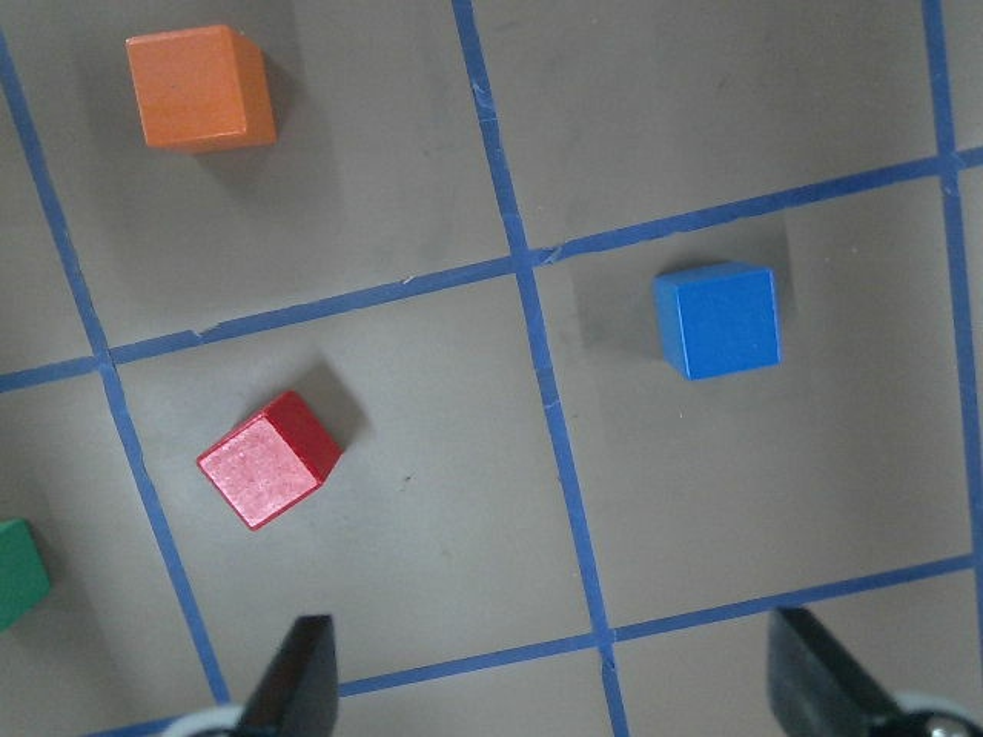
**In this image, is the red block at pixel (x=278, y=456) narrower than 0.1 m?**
Yes

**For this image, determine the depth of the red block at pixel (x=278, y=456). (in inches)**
14.6 in

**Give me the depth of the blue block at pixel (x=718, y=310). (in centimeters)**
35.2 cm

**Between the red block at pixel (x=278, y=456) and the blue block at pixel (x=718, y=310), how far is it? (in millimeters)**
235 mm

